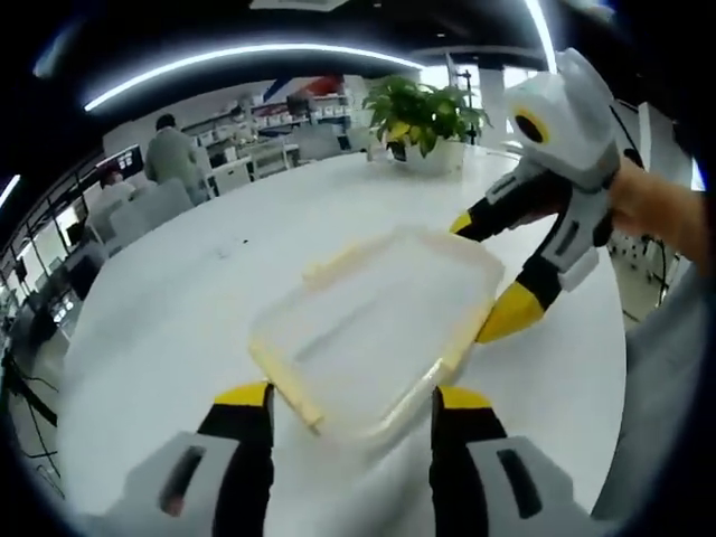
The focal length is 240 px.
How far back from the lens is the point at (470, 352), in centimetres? ~18.0cm
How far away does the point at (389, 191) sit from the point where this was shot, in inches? ~20.9in
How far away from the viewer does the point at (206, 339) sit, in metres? ~0.220m
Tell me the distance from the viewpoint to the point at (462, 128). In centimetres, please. ~54.5cm
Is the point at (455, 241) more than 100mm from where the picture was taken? yes
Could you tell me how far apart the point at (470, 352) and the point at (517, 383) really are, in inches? ~2.1in
